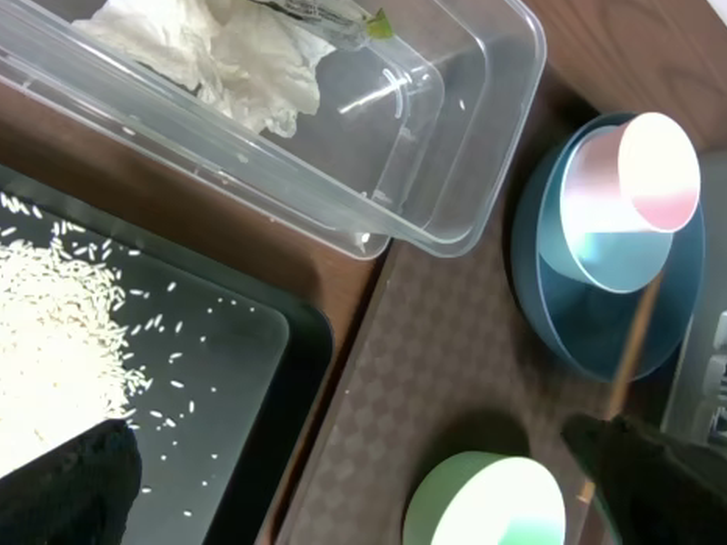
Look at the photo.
camera frame (x right, y down, z forward): where is the pink cup relative to the fingertip point, in millimetres?

(175, -92, 232)

